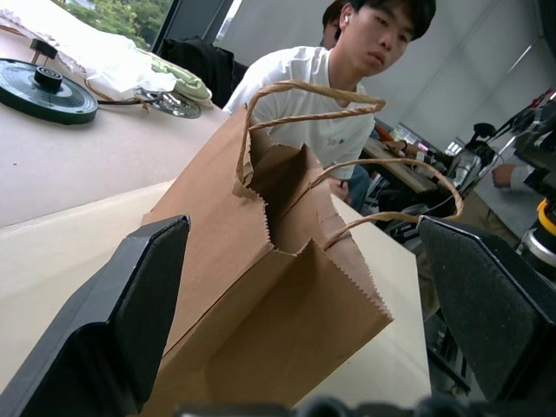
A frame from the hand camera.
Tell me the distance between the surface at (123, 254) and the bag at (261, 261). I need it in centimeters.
~6.1 centimetres
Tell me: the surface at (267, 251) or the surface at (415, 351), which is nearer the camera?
That would be the surface at (267, 251).
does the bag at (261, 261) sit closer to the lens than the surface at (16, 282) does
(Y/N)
Y
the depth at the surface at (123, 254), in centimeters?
The camera is 7.4 centimetres from the surface at (123, 254).
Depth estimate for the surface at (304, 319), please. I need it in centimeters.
Somewhere near 14.7 centimetres.
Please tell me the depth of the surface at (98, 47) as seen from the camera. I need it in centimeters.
I'd say 49.4 centimetres.
